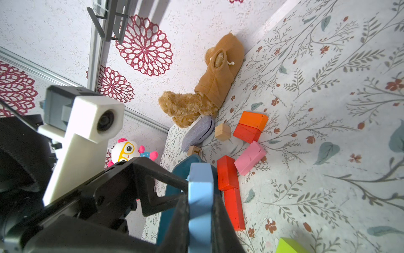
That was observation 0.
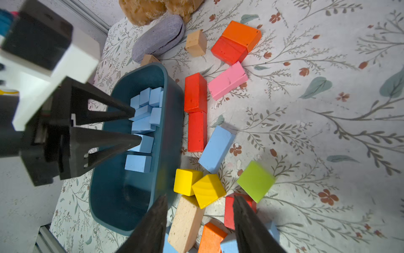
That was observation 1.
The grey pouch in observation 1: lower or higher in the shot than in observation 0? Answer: higher
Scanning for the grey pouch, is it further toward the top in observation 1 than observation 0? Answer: yes
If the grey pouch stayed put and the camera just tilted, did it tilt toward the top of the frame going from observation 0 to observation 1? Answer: no
